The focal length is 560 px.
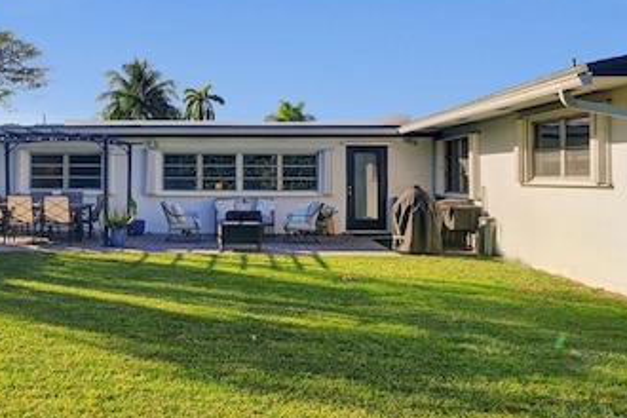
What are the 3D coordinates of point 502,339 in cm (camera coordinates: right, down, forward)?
(168, 117, 567)

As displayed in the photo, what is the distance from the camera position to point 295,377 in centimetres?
433

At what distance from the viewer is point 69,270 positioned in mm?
8217

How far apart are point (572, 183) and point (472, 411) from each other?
5.93 meters

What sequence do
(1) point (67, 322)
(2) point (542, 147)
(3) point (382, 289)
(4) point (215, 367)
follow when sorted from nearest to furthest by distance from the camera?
(4) point (215, 367) < (1) point (67, 322) < (3) point (382, 289) < (2) point (542, 147)

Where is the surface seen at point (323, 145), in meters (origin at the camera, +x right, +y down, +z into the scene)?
(0.18, -1.62, 14.27)

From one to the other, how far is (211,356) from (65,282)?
3.71 m

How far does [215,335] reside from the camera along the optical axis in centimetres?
527

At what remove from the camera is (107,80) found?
3567 centimetres

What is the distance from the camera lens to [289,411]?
3714 millimetres

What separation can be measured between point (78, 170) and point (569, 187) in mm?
10886

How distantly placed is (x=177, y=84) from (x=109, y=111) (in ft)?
16.5

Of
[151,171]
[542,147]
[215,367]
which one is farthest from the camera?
[151,171]

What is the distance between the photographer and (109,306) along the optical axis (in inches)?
241

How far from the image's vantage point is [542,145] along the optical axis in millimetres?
9976

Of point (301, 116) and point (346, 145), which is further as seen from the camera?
point (301, 116)

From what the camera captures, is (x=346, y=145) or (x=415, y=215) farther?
(x=346, y=145)

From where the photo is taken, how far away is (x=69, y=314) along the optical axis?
5708mm

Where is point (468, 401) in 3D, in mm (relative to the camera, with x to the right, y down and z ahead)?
(984, 1267, 4090)

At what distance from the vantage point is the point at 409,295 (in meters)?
7.44

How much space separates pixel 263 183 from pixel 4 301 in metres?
8.73

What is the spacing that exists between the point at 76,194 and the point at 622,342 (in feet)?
36.9
